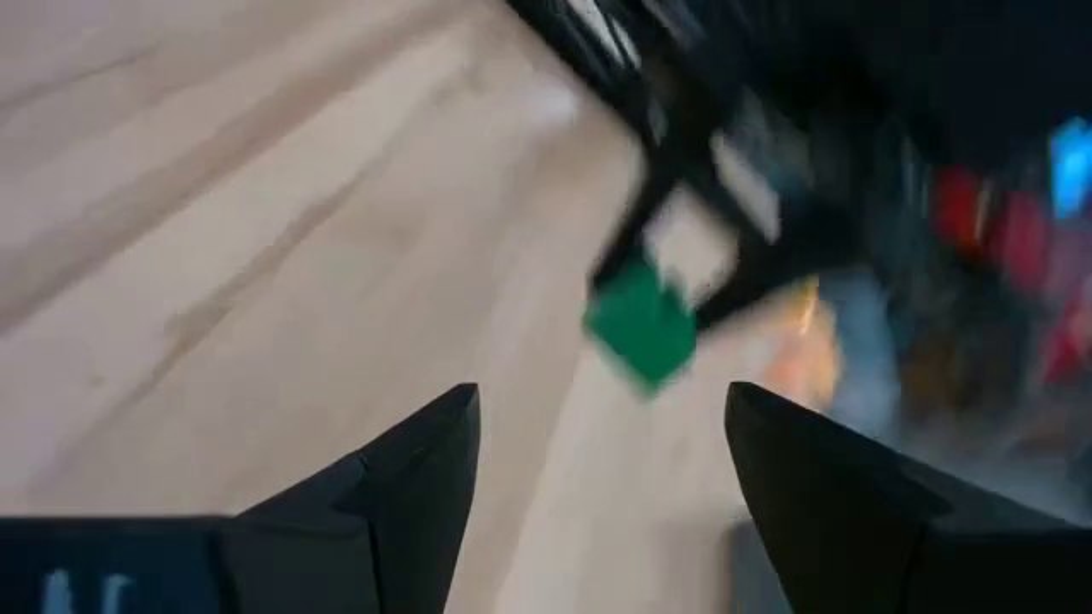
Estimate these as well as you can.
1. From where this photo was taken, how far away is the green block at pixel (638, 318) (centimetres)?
16.3 cm
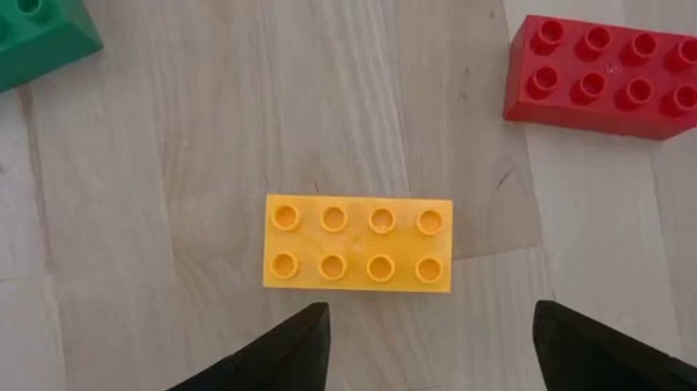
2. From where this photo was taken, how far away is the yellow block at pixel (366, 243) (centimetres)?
14.5 cm
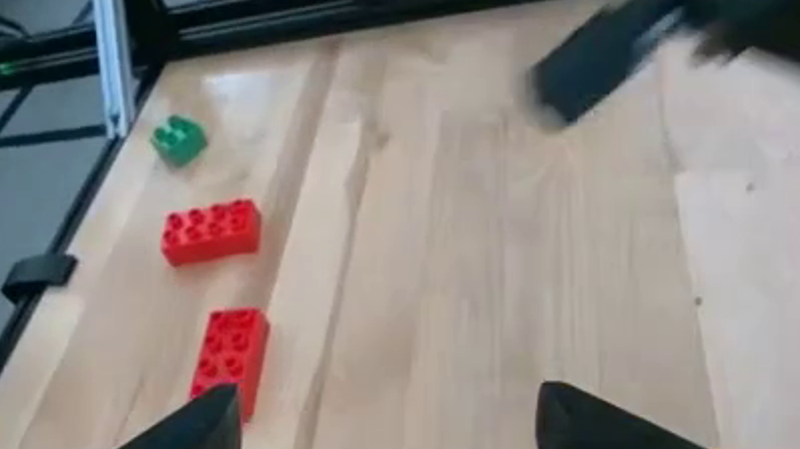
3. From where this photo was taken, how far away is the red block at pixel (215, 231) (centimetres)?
42.3 cm
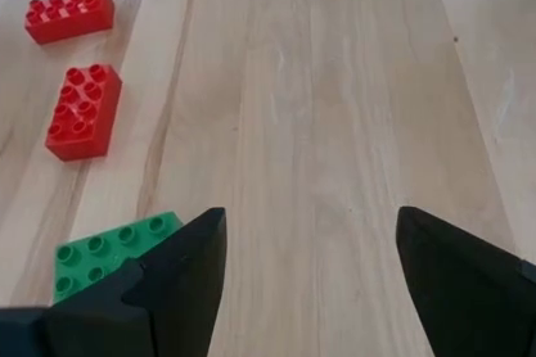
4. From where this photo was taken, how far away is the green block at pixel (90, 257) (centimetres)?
20.3 cm
